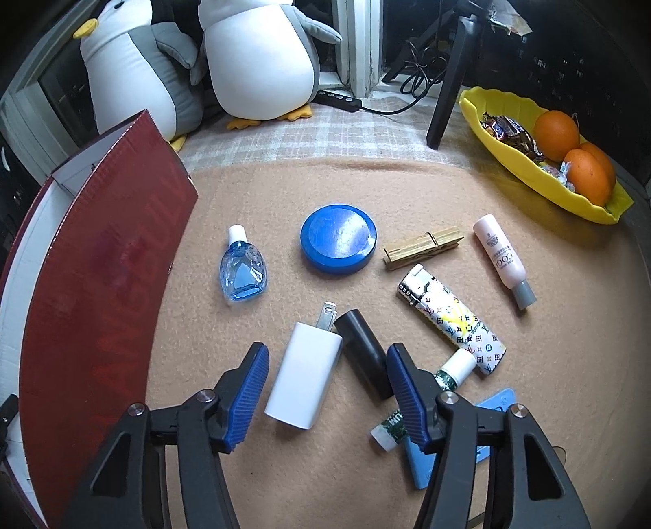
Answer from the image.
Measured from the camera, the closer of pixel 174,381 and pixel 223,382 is pixel 223,382.
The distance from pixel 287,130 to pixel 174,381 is 26.5cm.
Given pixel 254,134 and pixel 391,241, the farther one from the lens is pixel 254,134.
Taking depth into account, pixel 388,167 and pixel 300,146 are 9.1cm apart.
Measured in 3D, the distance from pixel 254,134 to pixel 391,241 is 20.4cm.
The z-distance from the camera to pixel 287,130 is 24.1cm.
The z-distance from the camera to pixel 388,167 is 20.2cm.
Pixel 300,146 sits 22.5cm from the camera.
